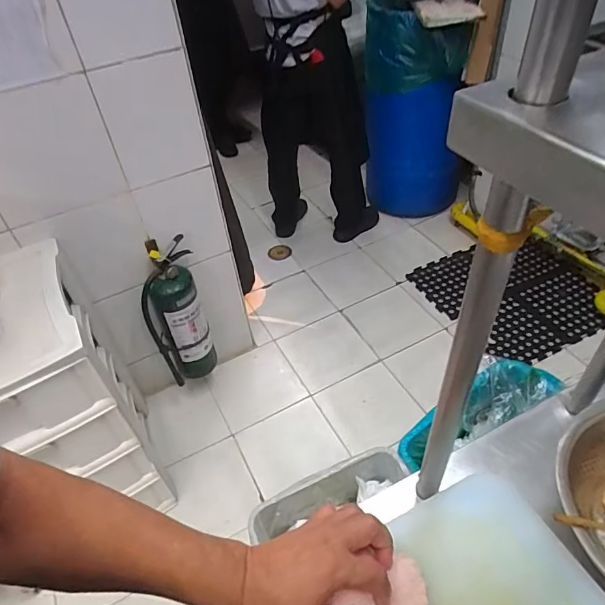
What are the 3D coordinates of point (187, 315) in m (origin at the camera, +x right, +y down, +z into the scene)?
(-0.334, 0.039, 1.375)

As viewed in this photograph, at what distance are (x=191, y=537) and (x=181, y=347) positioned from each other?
1.050m

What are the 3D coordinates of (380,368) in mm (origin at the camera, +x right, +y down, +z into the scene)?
(278, 234, 1691)

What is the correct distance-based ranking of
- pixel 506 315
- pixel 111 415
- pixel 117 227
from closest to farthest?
pixel 111 415 → pixel 117 227 → pixel 506 315

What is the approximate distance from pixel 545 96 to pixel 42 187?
117.3 centimetres

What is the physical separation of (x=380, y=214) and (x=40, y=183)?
149.4 centimetres

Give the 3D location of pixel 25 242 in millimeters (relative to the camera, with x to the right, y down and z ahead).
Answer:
(-684, -149, 1171)

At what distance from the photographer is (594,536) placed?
48.7 cm

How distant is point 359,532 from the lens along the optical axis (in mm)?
449

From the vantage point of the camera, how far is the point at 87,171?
1.183m

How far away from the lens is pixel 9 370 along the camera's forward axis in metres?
0.912

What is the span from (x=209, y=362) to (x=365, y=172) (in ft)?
3.879

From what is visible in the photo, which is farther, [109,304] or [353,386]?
[353,386]

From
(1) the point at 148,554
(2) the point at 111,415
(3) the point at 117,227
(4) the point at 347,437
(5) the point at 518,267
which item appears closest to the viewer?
(1) the point at 148,554

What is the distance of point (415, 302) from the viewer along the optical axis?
75.62 inches

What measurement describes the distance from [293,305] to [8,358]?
1.187m

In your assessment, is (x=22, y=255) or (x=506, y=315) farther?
(x=506, y=315)

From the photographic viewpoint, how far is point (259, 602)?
40.8 centimetres

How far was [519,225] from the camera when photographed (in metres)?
0.288

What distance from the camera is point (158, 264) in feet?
4.269

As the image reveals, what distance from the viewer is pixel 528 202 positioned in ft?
0.903

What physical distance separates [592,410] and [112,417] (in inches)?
36.93
